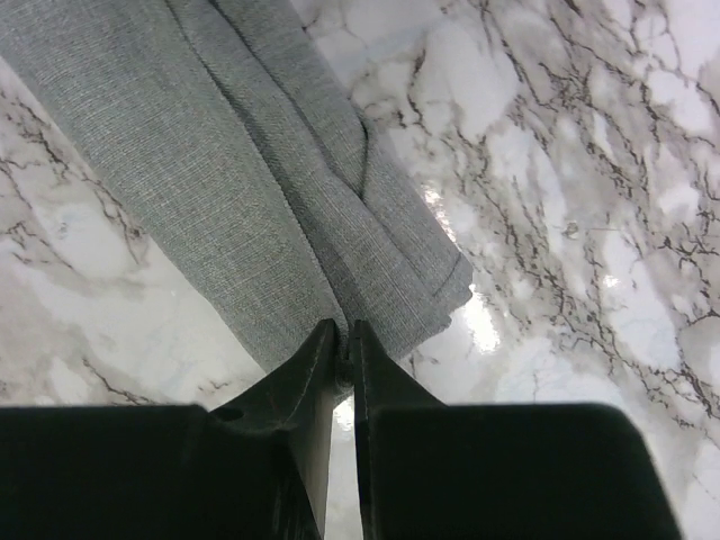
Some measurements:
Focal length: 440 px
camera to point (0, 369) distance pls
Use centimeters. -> 19.3 centimeters
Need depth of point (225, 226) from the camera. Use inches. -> 6.3 inches
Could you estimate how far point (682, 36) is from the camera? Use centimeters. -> 16.5 centimeters
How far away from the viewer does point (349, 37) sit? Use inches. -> 6.4 inches
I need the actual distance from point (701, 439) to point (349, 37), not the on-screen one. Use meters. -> 0.244 meters
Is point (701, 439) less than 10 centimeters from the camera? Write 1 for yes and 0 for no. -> 0
